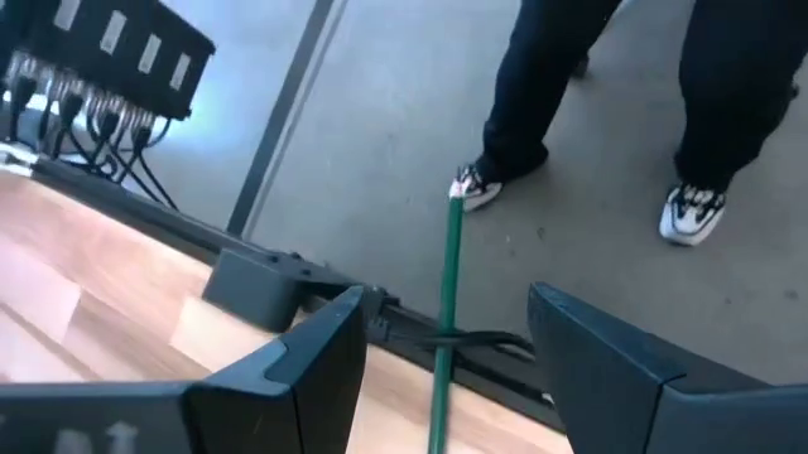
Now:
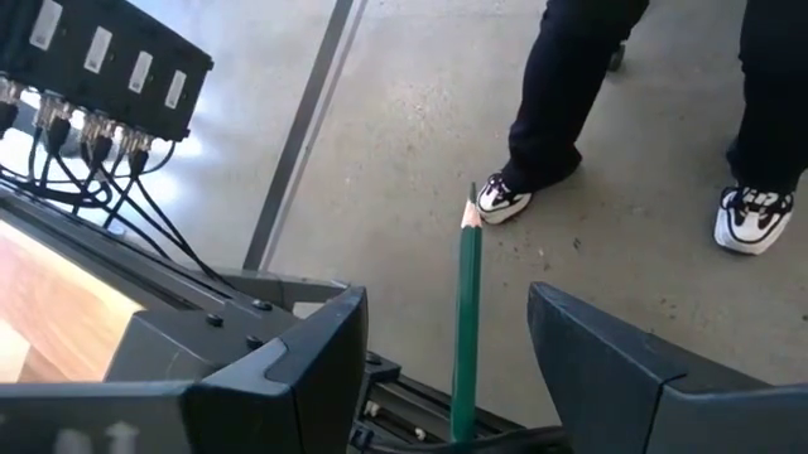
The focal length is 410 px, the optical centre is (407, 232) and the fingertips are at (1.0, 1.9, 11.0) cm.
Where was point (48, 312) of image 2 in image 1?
[98, 261]
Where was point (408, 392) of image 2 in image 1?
[409, 312]
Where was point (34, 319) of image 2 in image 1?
[84, 268]
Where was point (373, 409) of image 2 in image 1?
[385, 321]
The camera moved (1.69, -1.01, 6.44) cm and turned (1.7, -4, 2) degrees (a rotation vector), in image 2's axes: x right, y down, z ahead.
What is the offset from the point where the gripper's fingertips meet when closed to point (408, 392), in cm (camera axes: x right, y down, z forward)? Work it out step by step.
Match in image 1: (409, 312)
Lens distortion: small
Without the rotation = (409, 312) rotated by (-1.7, 4, -2) degrees = (441, 324)
Shift in y = 324 - 392 = -68 px
Pixels from centre = 324 - 232 = 92 px
Depth = (focal length * move down - pixels from centre * move ahead) / shift = (410 * (-1.01) - 92 * 6.44) / (-68) = (-414.1 - 592.48) / (-68) = -1006.58 / (-68) = 14.8 cm
Right of the camera = (x - centre x) * depth / focal length = (408 - 407) * 14.8 / 410 = 0.0 cm
Down from the camera = (y - centre y) * depth / focal length = (392 - 232) * 14.8 / 410 = 5.8 cm
From the fingertips = (right, down, depth) - fingertips = (0.0, 5.8, 14.8) - (1.0, 1.9, 11.0) = (-1.0, 3.9, 3.8) cm
Between the fingers? no
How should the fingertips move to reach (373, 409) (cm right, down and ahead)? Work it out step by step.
Match in image 1: (385, 321)
Lens distortion: small
Without the rotation = (385, 321) rotated by (-1.7, 4, -2) degrees = (417, 334)
Shift in y = 334 - 409 = -75 px
Pixels from centre = 334 - 232 = 102 px
Depth = (focal length * move down - pixels from centre * move ahead) / shift = (410 * (-1.01) - 102 * 6.44) / (-75) = (-414.1 - 656.88) / (-75) = -1070.98 / (-75) = 14.3 cm
Right of the camera = (x - centre x) * depth / focal length = (373 - 407) * 14.3 / 410 = -1.2 cm
Down from the camera = (y - centre y) * depth / focal length = (409 - 232) * 14.3 / 410 = 6.2 cm
From the fingertips = (right, down, depth) - fingertips = (-1.2, 6.2, 14.3) - (1.0, 1.9, 11.0) = (-2.2, 4.3, 3.3) cm
Between the fingers? no
